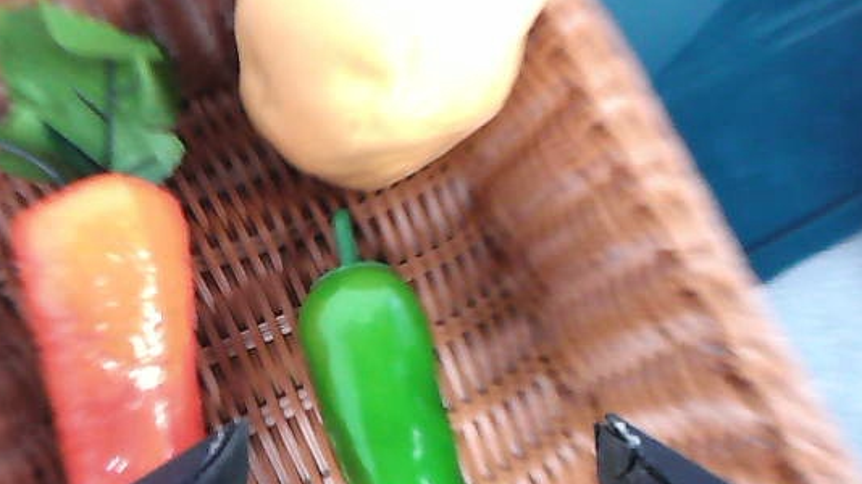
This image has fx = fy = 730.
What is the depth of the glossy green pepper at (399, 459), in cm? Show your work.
Real span ~ 2.9 cm
Edge pixels: (344, 479), (454, 441)
Apparent span = sqrt((454 - 344)**2 + (479 - 441)**2) = 116 px
Distance = focal length * real span / apparent span = 730 * 2.9 / 116 = 18.2 cm
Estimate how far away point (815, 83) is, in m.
0.252
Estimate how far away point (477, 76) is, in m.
0.167
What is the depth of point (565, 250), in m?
0.199
